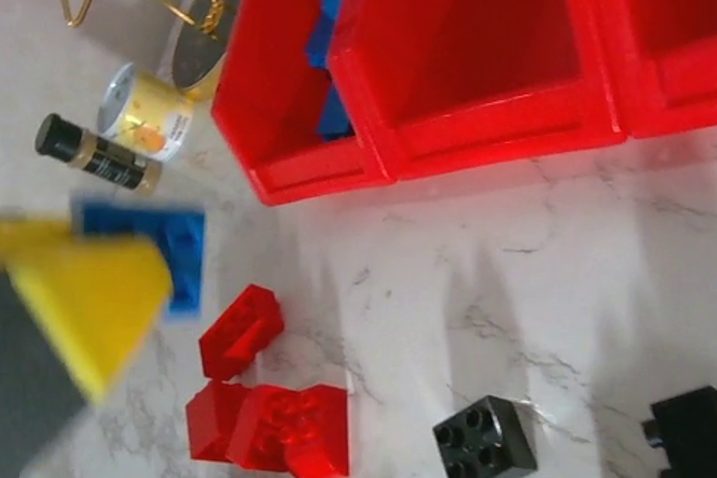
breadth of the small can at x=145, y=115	90 mm
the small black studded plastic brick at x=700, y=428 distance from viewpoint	170 mm
